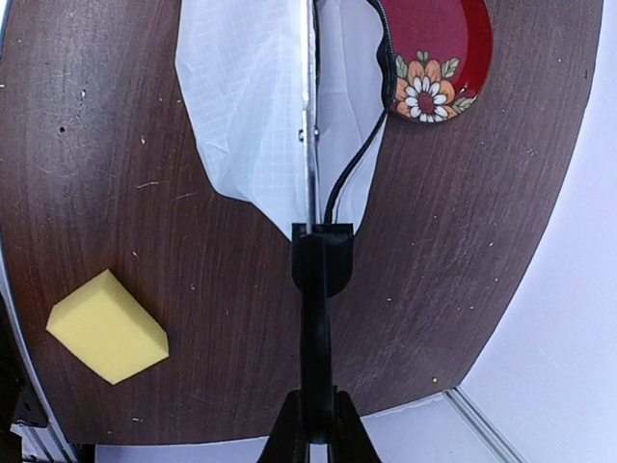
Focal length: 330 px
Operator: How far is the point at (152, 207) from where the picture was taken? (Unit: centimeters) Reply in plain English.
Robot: The point at (152, 207) is at a depth of 22.1 cm.
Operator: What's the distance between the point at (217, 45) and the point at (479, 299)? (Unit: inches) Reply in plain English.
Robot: Going straight from the point at (217, 45) to the point at (479, 299) covers 18.9 in.
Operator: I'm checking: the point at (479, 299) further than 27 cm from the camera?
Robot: Yes
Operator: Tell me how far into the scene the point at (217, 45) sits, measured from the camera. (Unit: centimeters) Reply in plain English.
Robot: From the viewpoint of this photo, the point at (217, 45) is 14.0 cm away.
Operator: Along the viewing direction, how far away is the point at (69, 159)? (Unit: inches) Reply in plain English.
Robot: The point at (69, 159) sits 7.1 in from the camera.
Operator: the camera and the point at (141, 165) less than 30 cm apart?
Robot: Yes
